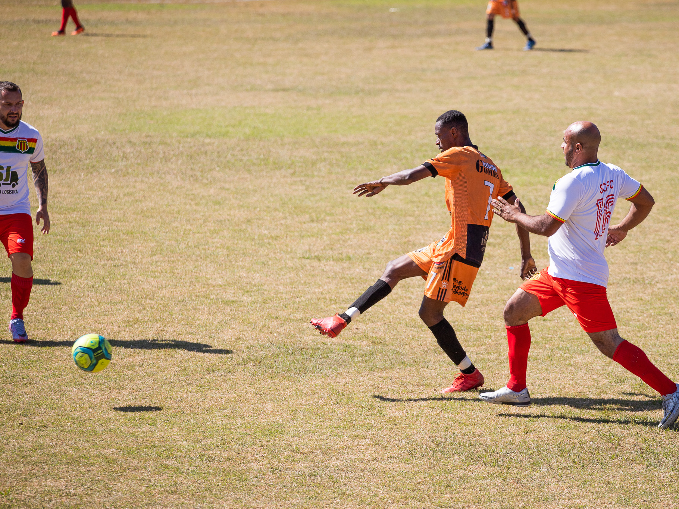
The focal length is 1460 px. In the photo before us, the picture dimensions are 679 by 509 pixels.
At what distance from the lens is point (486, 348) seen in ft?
49.9

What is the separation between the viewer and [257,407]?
40.6 feet

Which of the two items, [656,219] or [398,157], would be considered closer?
[656,219]

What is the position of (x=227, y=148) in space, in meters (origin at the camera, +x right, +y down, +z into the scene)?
(-2.46, -2.33, 31.95)

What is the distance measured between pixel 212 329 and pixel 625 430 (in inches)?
218

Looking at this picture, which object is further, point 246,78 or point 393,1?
point 393,1

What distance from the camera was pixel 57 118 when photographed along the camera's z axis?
117ft

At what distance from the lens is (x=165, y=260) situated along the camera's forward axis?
2007 centimetres

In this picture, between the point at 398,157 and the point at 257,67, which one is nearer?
the point at 398,157

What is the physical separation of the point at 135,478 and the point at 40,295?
7.73 m

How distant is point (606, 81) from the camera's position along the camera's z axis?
44.8m

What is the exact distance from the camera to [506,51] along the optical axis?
52.8m

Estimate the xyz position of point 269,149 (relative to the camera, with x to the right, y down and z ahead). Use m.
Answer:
(-1.52, -2.30, 31.95)

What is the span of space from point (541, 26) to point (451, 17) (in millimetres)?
5778

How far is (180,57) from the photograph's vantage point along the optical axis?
4952 cm

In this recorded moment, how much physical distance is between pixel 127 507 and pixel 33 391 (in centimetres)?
353

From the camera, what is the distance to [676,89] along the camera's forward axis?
1695 inches

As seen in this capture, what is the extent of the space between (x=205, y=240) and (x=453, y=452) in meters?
11.2

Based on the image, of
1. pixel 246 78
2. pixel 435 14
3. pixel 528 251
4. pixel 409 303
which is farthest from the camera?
pixel 435 14

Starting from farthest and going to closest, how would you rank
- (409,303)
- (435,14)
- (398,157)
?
1. (435,14)
2. (398,157)
3. (409,303)

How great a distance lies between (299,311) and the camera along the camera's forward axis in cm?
1692

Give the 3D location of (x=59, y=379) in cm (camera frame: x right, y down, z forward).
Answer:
(-253, 112, 1316)

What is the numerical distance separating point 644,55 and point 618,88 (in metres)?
8.18
